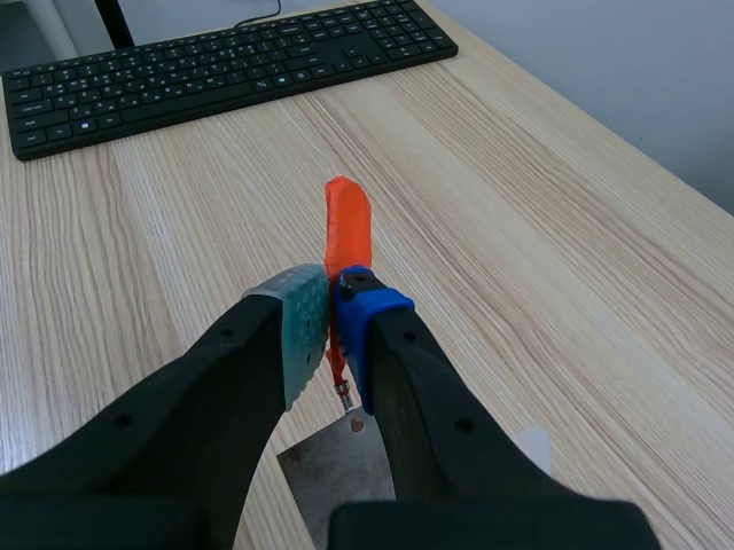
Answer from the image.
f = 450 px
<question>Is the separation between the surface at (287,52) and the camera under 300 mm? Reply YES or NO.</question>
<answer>NO.</answer>
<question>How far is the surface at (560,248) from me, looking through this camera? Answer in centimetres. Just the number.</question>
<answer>31.8</answer>
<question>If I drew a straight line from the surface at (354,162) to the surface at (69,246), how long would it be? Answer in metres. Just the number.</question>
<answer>0.216</answer>
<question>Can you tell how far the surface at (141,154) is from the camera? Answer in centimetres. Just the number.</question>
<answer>36.5</answer>
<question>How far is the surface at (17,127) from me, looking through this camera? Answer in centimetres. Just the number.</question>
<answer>36.0</answer>
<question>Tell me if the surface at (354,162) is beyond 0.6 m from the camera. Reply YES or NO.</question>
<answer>NO.</answer>
